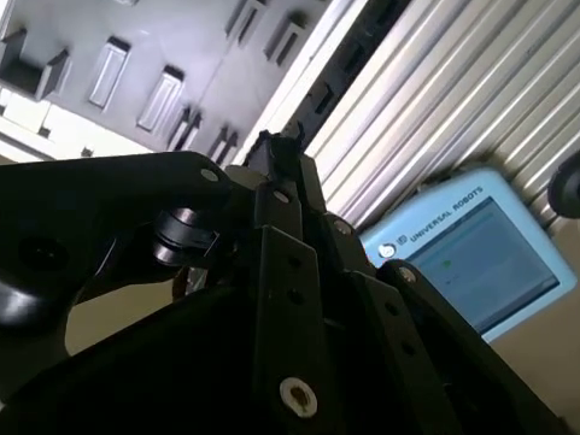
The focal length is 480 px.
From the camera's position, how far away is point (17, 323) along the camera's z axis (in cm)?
6.5

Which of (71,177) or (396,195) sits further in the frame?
(396,195)

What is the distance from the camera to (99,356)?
66 mm

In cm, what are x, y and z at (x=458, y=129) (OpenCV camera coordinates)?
(15.5, -8.1, 44.1)

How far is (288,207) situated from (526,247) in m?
0.44

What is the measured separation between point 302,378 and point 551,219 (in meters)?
0.52

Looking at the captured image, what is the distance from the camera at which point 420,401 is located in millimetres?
73

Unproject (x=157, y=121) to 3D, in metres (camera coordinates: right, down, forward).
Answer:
(-0.111, -0.080, 0.389)

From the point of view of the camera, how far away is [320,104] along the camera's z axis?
0.16 meters

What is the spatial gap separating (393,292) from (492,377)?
0.02 meters

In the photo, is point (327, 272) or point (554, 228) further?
point (554, 228)

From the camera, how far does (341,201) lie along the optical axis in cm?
47.1

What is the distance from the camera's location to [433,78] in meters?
0.41

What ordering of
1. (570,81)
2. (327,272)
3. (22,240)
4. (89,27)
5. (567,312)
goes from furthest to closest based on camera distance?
(567,312) > (570,81) > (89,27) > (327,272) > (22,240)

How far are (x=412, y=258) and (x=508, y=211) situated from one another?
0.10 metres

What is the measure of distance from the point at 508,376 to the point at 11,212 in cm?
9.3

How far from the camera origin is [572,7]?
15.33 inches

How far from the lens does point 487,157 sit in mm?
461

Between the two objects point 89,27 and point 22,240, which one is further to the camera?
point 89,27

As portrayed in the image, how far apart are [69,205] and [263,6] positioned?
11.77 inches

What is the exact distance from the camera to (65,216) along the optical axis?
0.251 ft

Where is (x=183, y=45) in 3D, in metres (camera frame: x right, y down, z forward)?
(-0.084, -0.136, 0.366)

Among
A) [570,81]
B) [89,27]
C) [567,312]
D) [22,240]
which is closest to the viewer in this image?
[22,240]
